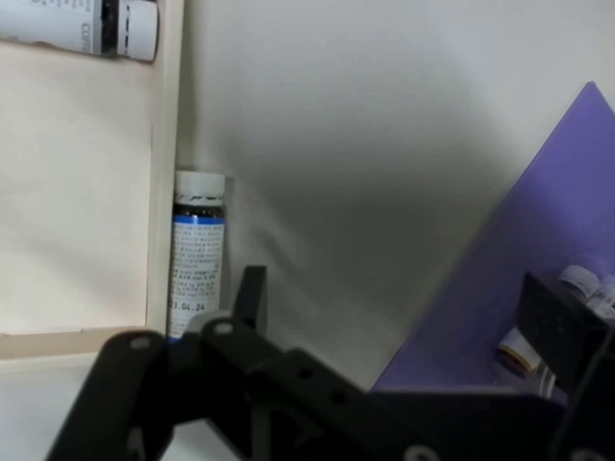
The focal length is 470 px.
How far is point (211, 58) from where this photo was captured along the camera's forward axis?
0.701ft

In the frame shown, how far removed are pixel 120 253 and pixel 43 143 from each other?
0.055 m

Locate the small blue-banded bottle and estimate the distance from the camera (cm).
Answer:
(195, 262), 20.6 cm

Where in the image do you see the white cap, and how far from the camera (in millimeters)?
(200, 187), 202 millimeters

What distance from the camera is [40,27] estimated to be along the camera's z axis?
17.0 centimetres

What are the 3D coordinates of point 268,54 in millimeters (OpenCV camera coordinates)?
(-19, -84, 223)

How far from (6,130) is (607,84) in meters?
0.342

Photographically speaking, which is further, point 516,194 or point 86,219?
point 516,194

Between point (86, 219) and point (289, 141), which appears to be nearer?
point (86, 219)

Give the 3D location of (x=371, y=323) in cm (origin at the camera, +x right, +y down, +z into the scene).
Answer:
(3.7, 5.3, 26.8)

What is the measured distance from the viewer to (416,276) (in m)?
0.275

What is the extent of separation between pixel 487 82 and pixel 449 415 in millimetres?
232

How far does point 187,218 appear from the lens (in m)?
0.201

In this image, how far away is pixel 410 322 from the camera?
27.8 cm

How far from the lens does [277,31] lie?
0.731ft

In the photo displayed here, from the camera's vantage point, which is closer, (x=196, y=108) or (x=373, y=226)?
(x=196, y=108)

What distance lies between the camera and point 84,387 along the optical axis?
9.3 cm

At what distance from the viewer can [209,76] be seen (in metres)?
0.215

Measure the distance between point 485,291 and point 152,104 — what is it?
22.1 centimetres
